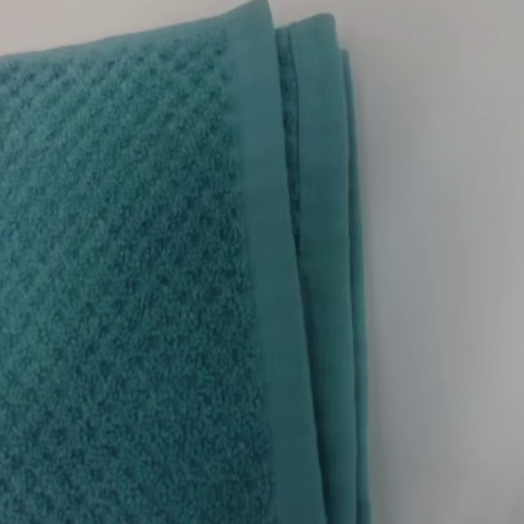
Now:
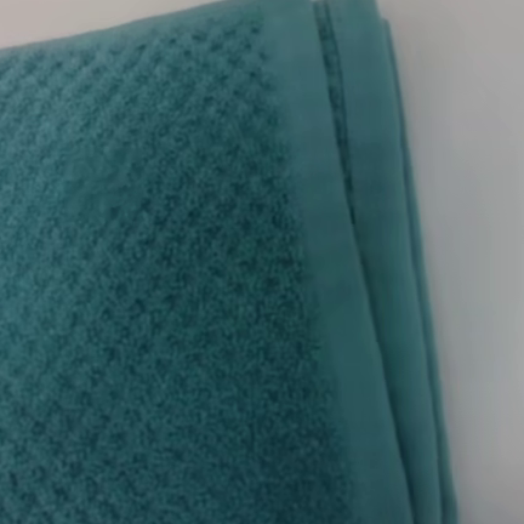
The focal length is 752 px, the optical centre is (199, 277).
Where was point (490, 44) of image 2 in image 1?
[429, 78]
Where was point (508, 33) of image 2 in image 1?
[447, 69]
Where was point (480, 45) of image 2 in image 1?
[420, 79]
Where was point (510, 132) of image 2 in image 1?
[443, 162]
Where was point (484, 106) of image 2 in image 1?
[420, 136]
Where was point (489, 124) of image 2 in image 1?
[424, 153]
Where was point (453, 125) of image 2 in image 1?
[389, 153]
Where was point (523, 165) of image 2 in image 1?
[453, 194]
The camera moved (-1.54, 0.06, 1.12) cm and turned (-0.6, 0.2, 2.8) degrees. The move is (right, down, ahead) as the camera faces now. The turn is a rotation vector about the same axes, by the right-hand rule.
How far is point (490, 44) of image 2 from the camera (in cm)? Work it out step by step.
Same point in image 1: (429, 78)
Lens distortion: small
Without the rotation = (429, 78) rotated by (0.6, -0.2, -2.8) degrees = (417, 59)
Parallax in x = 417 - 490 = -73 px
Pixels from centre = 417 - 199 = 218 px
Depth = (focal length * move right - pixels from centre * move ahead) / parallax = (752 * (-1.54) - 218 * 1.12) / (-73) = (-1158.08 - 244.16) / (-73) = -1402.24 / (-73) = 19.2 cm
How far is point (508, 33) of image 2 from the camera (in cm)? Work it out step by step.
Same point in image 1: (447, 69)
Lens distortion: small
Without the rotation = (447, 69) rotated by (0.6, -0.2, -2.8) degrees = (434, 49)
Parallax in x = 434 - 508 = -74 px
Pixels from centre = 434 - 199 = 235 px
Depth = (focal length * move right - pixels from centre * move ahead) / parallax = (752 * (-1.54) - 235 * 1.12) / (-74) = (-1158.08 - 263.2) / (-74) = -1421.28 / (-74) = 19.2 cm
